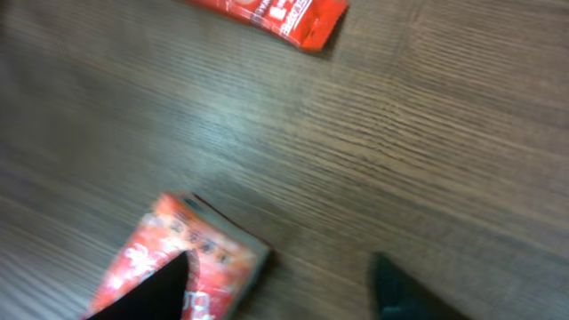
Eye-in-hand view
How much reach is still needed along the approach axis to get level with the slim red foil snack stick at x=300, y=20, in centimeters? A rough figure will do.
The slim red foil snack stick at x=300, y=20 is 9 cm ahead.
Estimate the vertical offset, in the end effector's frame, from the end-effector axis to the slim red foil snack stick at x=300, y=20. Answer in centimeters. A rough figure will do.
The TCP, moving up or down in the gripper frame to center on the slim red foil snack stick at x=300, y=20, needs to go 7 cm up.
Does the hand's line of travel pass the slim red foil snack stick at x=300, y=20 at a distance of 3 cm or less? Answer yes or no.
No
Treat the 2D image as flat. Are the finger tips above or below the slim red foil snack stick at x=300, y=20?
In the 2D image, the finger tips are below the slim red foil snack stick at x=300, y=20.
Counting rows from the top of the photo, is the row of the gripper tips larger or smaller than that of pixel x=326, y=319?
The row number is smaller for the gripper tips.
